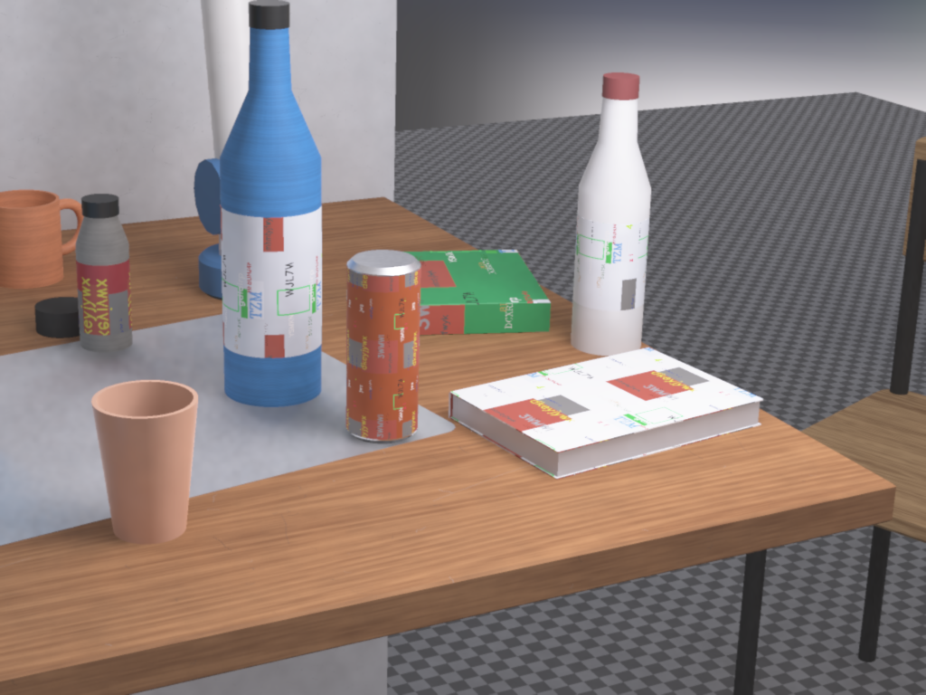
Q: Please work out how wide the cap is. [m] Number only.
A: 0.04
Q: Please work out how wide the can is. [m] Number only.
A: 0.05
Q: Which is at less depth: the cap or the can?
A: can
Q: Next, the distance between the cap seen at (57, 318) and the box seen at (479, 293). [m] Number only.
A: 0.36
Q: How long is the can physically? [m] Number only.
A: 0.14
